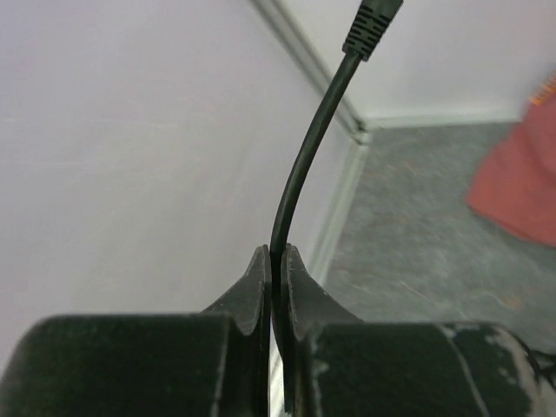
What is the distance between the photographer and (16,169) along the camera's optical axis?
310 mm

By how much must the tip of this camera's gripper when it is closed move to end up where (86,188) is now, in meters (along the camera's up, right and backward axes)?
(0.042, -0.205, -0.205)

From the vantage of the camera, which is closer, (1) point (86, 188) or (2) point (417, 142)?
(1) point (86, 188)

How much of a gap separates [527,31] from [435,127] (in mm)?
186

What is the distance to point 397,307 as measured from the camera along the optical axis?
1.567ft

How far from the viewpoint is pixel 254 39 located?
491 millimetres

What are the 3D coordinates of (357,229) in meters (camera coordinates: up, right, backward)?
(-0.033, 0.124, -0.570)

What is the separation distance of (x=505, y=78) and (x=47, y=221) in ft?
1.938

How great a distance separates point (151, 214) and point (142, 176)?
46 mm

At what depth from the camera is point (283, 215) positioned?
0.436 feet

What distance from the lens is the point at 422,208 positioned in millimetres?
519

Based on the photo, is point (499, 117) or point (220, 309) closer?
point (220, 309)

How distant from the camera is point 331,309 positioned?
0.267ft

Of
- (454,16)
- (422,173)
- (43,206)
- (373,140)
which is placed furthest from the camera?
(373,140)

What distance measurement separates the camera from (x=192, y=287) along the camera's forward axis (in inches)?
18.56

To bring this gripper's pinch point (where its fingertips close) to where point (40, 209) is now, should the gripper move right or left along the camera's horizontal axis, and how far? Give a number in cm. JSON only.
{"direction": "left", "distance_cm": 23.4}

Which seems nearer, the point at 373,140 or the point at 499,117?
the point at 499,117

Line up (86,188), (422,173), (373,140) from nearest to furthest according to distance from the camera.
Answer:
(86,188)
(422,173)
(373,140)

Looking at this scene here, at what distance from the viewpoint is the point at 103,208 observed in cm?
37.1

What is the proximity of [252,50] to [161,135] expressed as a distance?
0.193 m

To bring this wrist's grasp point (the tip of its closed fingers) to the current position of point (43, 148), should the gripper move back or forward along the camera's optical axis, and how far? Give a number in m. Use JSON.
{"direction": "forward", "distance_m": 0.173}

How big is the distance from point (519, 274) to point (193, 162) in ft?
1.415

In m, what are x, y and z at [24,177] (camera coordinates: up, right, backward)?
(0.030, -0.241, -0.315)

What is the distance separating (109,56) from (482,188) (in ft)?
1.565

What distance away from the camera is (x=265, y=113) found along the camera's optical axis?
0.527 m

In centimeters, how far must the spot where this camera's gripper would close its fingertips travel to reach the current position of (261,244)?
41.5

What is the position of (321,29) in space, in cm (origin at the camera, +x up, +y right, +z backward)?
(27.5, 5.9, -51.4)
